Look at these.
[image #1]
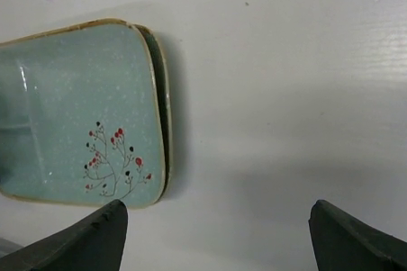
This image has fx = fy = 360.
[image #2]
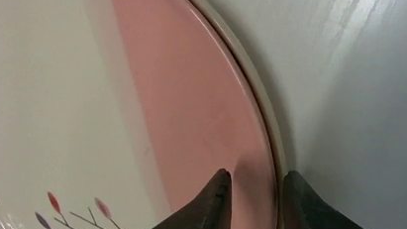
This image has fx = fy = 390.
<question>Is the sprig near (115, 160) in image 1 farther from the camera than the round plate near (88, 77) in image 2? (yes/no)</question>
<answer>Yes</answer>
